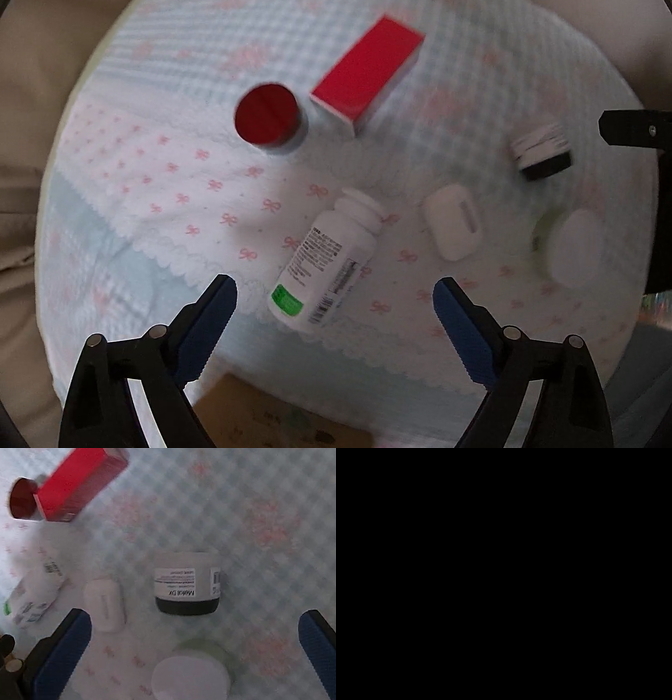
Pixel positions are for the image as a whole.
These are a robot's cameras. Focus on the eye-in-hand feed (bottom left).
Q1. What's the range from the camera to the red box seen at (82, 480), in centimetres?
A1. 23.5 cm

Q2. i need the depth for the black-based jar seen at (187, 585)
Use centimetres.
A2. 19.2 cm

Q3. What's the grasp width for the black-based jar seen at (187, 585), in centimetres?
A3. 5.6 cm

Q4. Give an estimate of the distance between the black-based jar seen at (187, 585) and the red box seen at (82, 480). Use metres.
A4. 0.153 m

